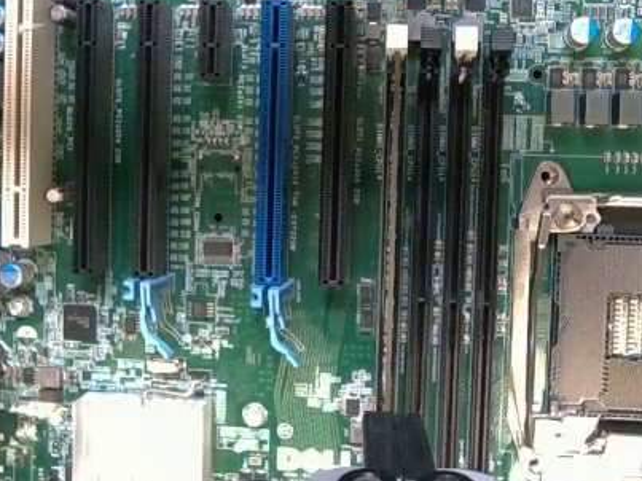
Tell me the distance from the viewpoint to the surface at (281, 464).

0.217 metres.

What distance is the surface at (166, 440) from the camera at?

0.210 metres.

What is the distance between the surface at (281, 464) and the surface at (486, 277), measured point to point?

0.093 metres.

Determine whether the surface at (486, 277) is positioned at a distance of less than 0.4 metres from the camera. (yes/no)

Yes.

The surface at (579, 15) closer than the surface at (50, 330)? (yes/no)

Yes.

